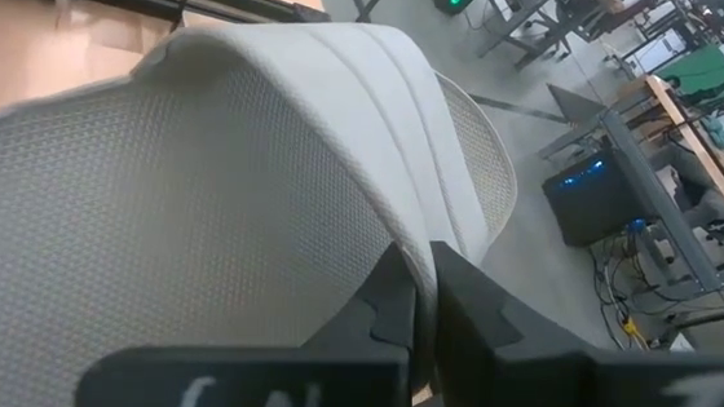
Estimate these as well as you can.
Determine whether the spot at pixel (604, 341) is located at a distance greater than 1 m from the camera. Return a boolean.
true
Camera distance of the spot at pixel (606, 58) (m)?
around 4.92 m
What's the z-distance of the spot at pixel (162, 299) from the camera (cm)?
around 12 cm
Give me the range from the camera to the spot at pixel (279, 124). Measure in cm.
around 13 cm
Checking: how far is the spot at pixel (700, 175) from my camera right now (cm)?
around 269 cm
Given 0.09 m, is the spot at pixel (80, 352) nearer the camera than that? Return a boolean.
false
